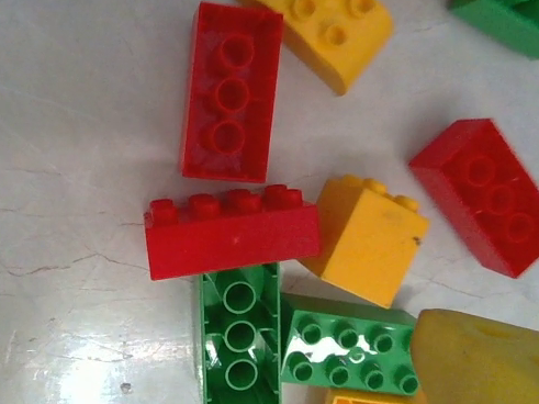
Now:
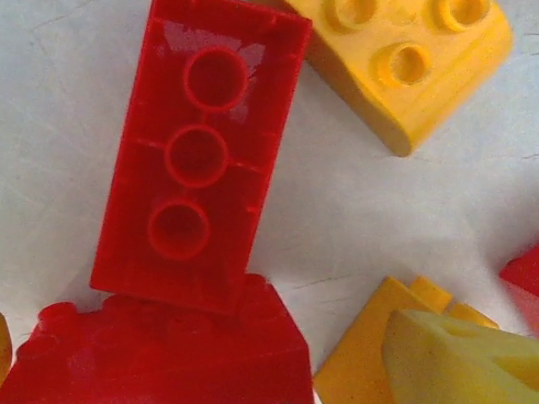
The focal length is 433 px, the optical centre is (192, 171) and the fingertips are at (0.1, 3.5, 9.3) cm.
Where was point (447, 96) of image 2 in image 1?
[362, 53]
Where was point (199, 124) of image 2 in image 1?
[232, 77]
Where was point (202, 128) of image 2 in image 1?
[234, 79]
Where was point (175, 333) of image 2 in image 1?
[234, 198]
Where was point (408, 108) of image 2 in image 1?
[341, 61]
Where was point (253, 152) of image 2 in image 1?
[261, 91]
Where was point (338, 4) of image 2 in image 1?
[296, 6]
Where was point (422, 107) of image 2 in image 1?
[348, 61]
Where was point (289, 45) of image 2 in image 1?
[273, 29]
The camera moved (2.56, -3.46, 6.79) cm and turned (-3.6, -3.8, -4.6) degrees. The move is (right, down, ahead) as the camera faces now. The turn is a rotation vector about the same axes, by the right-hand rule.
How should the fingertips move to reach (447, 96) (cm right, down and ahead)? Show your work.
Same point in image 1: (362, 53)
Lens distortion: small
With the camera's turn undone = (362, 53) rotated by (3.6, 3.8, 4.6) degrees = (410, 35)
Disparity in y = 35 − 96 = -61 px
Pixels from centre = 35 − 171 = -136 px
Depth = (focal length × move down − pixels from centre × move ahead) ÷ disparity = (433 × (-3.46) − (-136) × 6.79) ÷ (-61) = (-1498.18 − (-923.44)) ÷ (-61) = -574.74 ÷ (-61) = 9.4 cm
Right of the camera = (x − centre x) × depth ÷ focal length = (447 − 192) × 9.4 ÷ 433 = 5.5 cm
Down from the camera = (y − centre y) × depth ÷ focal length = (96 − 171) × 9.4 ÷ 433 = -1.6 cm
Offset = (right, down, depth) − fingertips = (5.5, -1.6, 9.4) − (0.1, 3.5, 9.3) = (5.4, -5.1, 0.1) cm
Between the fingers? no
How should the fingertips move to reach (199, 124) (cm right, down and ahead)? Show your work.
Same point in image 1: (232, 77)
Lens distortion: small
With the camera's turn undone = (232, 77) rotated by (3.6, 3.8, 4.6) degrees = (271, 52)
Disparity in x = 271 − 199 = 72 px
Pixels from centre = 271 − 192 = 79 px
Depth = (focal length × move right − pixels from centre × move ahead) ÷ disparity = (433 × 2.56 − 79 × 6.79) ÷ 72 = (1108.48 − 536.41) ÷ 72 = 572.07 ÷ 72 = 7.9 cm
Right of the camera = (x − centre x) × depth ÷ focal length = (199 − 192) × 7.9 ÷ 433 = 0.1 cm
Down from the camera = (y − centre y) × depth ÷ focal length = (124 − 171) × 7.9 ÷ 433 = -0.9 cm
Offset = (right, down, depth) − fingertips = (0.1, -0.9, 7.9) − (0.1, 3.5, 9.3) = (0.0, -4.4, -1.4) cm
Between the fingers? no
